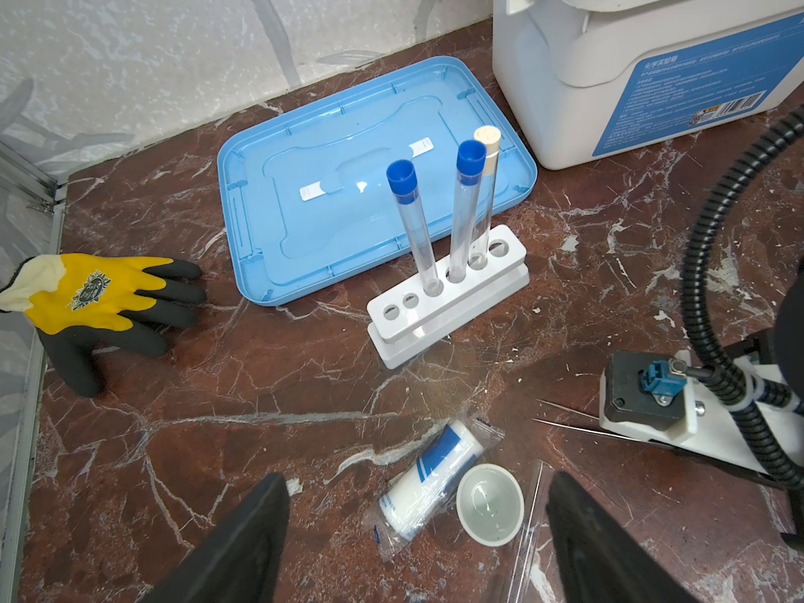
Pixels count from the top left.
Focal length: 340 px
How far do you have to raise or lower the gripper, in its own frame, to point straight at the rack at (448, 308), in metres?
down 0.046 metres
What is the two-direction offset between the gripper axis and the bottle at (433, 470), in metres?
right 0.014 metres and down 0.126 metres
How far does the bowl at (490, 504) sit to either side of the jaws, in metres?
right 0.052 metres
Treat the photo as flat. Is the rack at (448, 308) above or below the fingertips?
above
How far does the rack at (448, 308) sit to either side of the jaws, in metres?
right 0.029 metres
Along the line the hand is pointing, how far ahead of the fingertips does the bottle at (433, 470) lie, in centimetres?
10.6 centimetres
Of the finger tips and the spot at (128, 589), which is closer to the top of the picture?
the finger tips
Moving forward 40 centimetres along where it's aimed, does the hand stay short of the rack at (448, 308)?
no
